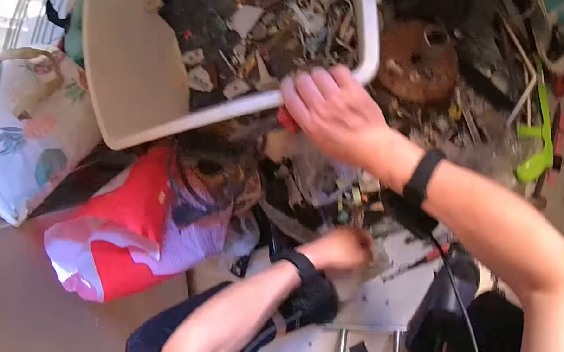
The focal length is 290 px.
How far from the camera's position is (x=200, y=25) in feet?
2.13

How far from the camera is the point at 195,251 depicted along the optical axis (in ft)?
1.66

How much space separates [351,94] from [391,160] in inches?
3.40

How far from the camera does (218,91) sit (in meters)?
0.68

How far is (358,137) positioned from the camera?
12.13 inches

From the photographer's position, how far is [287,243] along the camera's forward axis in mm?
628

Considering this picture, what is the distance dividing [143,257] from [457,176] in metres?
0.45

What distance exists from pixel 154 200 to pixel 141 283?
140mm

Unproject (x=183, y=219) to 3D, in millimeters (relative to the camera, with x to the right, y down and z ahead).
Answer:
(-193, 82, 530)

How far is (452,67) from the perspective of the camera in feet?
1.52

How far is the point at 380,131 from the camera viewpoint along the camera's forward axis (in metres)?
0.30

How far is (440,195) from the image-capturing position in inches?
9.83

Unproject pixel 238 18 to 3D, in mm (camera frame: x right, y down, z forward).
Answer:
(-115, -374, 605)

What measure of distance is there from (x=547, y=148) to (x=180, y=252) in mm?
757

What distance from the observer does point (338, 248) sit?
0.43 metres

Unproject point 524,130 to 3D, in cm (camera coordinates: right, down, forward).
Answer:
(47.8, -9.8, 41.3)
